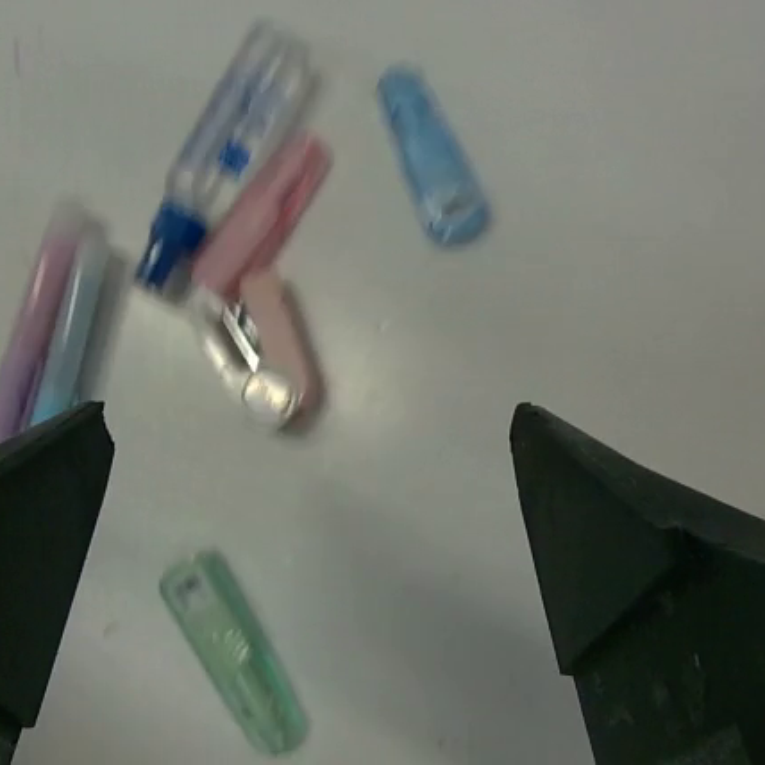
Side to side, the width of the pastel blue marker at 445,188 is about 2.6 centimeters.
Tip to tip, the pastel blue marker at 445,188 measures about 8.7 centimeters.
The distance between the lens and the green marker at 202,594 is 29.4 centimeters.
